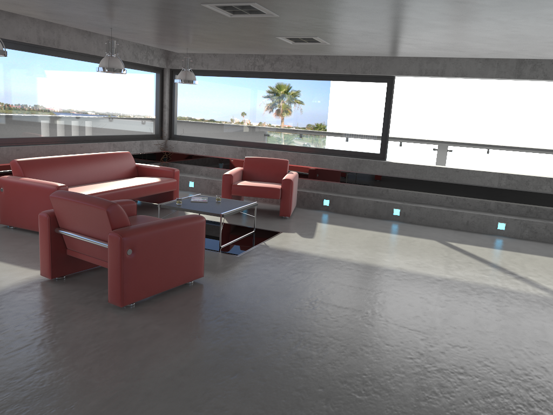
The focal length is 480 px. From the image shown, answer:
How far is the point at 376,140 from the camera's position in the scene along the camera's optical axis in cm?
877

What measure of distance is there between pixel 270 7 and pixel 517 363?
361cm

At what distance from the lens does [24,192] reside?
19.6ft

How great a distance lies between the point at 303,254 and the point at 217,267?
1.21 metres

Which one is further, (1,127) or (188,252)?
(1,127)

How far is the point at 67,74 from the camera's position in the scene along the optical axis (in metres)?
7.87

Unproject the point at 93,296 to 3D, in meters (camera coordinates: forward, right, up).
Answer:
(4.23, -1.62, -0.79)

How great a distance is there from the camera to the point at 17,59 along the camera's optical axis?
23.0 feet

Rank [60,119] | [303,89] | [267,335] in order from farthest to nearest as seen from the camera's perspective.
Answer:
[303,89]
[60,119]
[267,335]

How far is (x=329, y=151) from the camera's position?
9.09 m

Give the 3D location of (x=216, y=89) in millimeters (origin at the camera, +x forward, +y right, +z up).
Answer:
(9875, -1230, 2422)

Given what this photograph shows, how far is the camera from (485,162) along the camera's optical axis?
10.2 m

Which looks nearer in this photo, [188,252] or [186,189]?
[188,252]

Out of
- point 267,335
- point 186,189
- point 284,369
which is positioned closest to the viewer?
point 284,369

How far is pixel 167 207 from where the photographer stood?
20.4ft

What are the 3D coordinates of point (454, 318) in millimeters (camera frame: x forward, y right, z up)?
(4276, 1589, -991)

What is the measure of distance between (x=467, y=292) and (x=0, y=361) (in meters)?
4.21

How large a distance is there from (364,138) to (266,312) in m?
5.46

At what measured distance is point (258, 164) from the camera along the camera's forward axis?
855 cm

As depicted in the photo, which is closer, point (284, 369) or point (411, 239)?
point (284, 369)

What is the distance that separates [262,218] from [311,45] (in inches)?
109

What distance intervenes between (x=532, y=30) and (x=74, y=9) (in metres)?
4.72

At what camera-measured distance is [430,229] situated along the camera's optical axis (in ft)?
25.6
